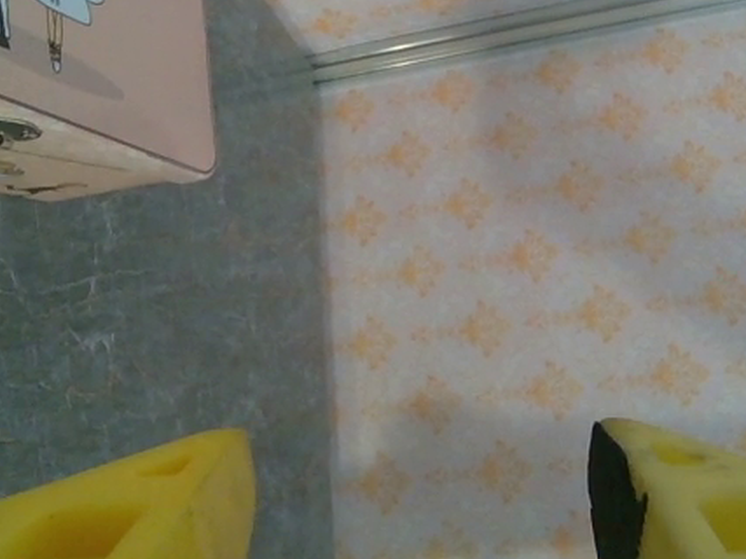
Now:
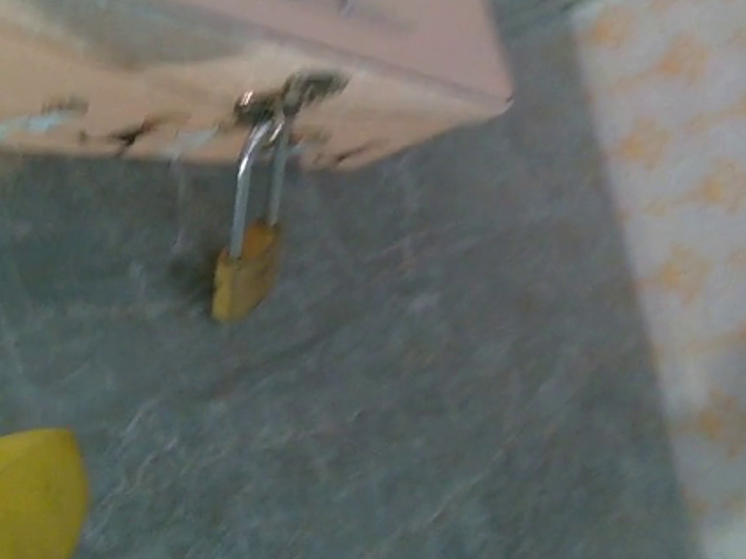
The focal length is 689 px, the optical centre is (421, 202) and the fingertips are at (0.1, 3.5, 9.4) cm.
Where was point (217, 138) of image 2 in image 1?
out of view
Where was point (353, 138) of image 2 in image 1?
[48, 178]
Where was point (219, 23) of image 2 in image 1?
out of view
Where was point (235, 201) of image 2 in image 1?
out of view
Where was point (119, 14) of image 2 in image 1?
out of view
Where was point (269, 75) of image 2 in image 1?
out of view
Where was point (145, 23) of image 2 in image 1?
out of view
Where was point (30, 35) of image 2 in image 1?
out of view
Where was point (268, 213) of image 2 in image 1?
out of view
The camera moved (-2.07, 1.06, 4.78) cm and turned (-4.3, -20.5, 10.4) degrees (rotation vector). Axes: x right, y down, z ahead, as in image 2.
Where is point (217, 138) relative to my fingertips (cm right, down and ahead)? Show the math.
Same point in image 1: out of view, so can't triangulate
Estimated depth ≈ 22.9 cm
Right of the camera = (x − centre x) × depth ÷ focal length = (217 − 421) × 22.9 ÷ 689 = -6.8 cm
Down from the camera = (y − centre y) × depth ÷ focal length = (138 − 202) × 22.9 ÷ 689 = -2.1 cm
Offset = (right, down, depth) − fingertips = (-6.8, -2.1, 22.9) − (0.1, 3.5, 9.4) = (-6.9, -5.6, 13.5) cm
Would closing now pinch that exact spot? no
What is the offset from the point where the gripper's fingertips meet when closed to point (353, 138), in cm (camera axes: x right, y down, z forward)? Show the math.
Same point in image 1: (48, 178)
Lens distortion: small
Corrected for the turn = (48, 178) rotated by (4.3, 20.5, -10.4) degrees = (321, 171)
Shift in y = 171 − 138 = 33 px
Pixels from centre = 171 − 202 = -31 px
Depth = (focal length × move down − pixels from centre × move ahead) ÷ shift = (689 × 1.06 − (-31) × 4.78) ÷ 33 = (730.34 − (-148.18)) ÷ 33 = 878.52 ÷ 33 = 26.6 cm
Right of the camera = (x − centre x) × depth ÷ focal length = (353 − 421) × 26.6 ÷ 689 = -2.6 cm
Down from the camera = (y − centre y) × depth ÷ focal length = (138 − 202) × 26.6 ÷ 689 = -2.5 cm
Offset = (right, down, depth) − fingertips = (-2.6, -2.5, 26.6) − (0.1, 3.5, 9.4) = (-2.7, -6.0, 17.2) cm
Would closing now pinch that exact spot? no
